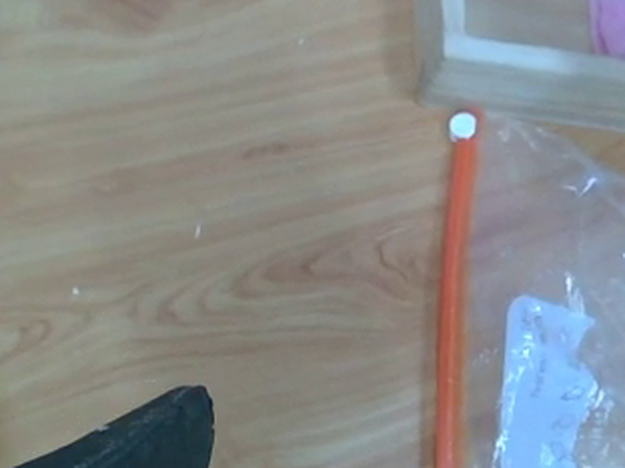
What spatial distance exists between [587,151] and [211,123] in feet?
0.720

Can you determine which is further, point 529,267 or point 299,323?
point 529,267

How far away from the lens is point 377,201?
0.430 m

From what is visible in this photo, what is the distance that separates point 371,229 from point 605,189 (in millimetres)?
144

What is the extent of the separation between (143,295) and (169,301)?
1.2 cm

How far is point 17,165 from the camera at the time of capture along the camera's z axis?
16.11 inches

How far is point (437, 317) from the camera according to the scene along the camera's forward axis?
1.353 ft

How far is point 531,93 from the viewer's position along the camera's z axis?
433mm

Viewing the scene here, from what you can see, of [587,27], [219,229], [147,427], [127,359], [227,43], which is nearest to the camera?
[147,427]

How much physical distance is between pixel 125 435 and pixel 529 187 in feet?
1.198

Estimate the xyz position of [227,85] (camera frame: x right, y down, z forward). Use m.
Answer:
(-0.044, -0.079, 0.440)

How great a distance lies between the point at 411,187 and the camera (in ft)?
1.432

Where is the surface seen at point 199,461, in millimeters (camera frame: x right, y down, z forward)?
(-21, 42, 145)

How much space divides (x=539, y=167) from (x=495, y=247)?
59 millimetres

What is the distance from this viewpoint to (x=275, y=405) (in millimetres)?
386

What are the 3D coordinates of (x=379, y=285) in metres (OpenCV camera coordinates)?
(0.036, 0.027, 0.414)

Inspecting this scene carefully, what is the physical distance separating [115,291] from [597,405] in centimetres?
25.4

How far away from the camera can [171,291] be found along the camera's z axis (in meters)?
0.398

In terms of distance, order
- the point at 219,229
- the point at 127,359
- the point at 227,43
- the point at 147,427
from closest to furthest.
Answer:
the point at 147,427
the point at 127,359
the point at 219,229
the point at 227,43

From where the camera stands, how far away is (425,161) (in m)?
0.443

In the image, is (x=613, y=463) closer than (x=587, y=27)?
Yes

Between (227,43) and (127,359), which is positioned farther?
(227,43)

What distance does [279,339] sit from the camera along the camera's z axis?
39.7 centimetres
